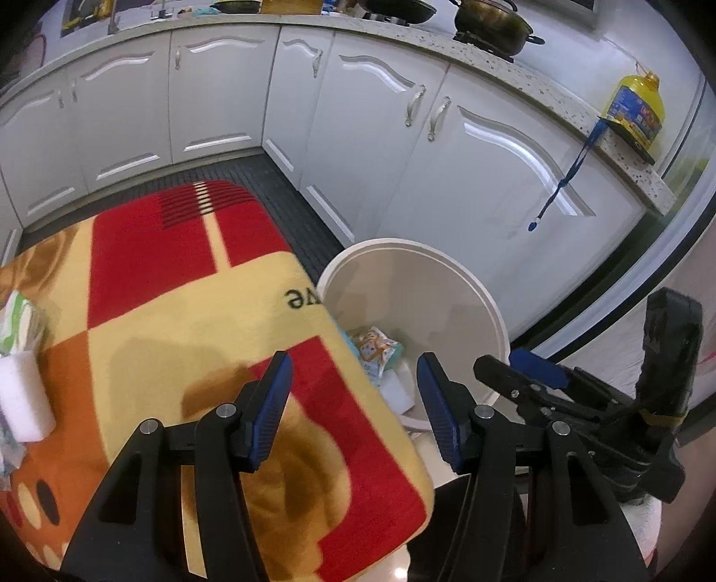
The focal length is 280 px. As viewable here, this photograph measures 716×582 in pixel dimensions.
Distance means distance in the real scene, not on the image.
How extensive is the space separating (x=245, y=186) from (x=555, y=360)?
4.024 ft

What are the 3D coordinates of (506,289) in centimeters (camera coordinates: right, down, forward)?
(30.3, -0.6, 49.0)

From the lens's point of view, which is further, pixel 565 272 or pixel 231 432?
pixel 565 272

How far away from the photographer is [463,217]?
518 millimetres

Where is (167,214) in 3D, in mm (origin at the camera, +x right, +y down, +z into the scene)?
(-189, -79, 224)

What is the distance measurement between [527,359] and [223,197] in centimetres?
33.5

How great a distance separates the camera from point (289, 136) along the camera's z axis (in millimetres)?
973

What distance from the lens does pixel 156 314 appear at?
0.17 metres

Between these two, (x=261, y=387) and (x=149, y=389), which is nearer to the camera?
(x=261, y=387)

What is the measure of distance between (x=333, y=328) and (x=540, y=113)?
0.46m

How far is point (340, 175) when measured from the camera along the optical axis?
2.635ft

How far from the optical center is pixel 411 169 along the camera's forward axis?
1.900 feet

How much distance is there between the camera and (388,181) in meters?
0.65

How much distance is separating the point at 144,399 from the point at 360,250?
304 mm

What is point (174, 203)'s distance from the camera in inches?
9.29

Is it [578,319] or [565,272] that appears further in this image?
[565,272]

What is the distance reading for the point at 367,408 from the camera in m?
0.18

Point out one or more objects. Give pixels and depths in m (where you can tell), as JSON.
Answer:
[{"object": "yellow oil bottle", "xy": [636, 108]}, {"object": "green-and-white patterned packet", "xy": [20, 320]}, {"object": "blue lanyard", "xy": [564, 175], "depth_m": 0.318}, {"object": "white rectangular sponge block", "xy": [25, 399]}, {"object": "speckled stone worktop", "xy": [555, 103], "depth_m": 0.256}, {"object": "wrapper", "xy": [376, 349], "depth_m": 0.463}]
